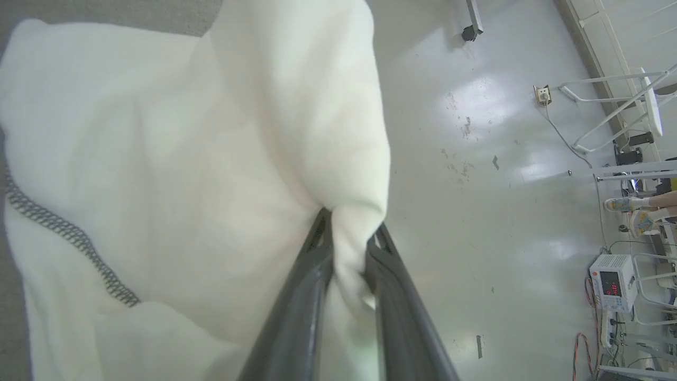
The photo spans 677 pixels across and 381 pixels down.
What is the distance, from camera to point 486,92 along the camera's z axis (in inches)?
46.81

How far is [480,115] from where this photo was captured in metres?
1.12

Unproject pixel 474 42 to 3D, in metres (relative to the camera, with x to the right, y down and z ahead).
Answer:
(0.645, -0.704, 1.220)

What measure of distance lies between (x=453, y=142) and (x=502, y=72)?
2.268 ft

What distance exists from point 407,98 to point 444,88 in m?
0.24

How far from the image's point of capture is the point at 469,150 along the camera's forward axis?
1022mm

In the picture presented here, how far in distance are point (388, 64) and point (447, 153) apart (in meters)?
0.37

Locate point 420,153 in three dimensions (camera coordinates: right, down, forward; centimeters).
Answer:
(26.9, -12.1, 86.1)

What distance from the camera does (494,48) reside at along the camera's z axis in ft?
4.38

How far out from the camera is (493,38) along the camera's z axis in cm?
135.2

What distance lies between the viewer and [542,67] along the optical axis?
1671 millimetres

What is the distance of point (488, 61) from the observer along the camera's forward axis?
4.156ft

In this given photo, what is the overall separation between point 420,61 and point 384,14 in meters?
0.21

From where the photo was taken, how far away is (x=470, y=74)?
1.14 metres

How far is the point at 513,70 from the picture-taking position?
4.628ft

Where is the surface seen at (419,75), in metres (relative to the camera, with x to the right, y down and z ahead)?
(0.293, -0.415, 0.937)

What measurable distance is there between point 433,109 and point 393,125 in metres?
0.24
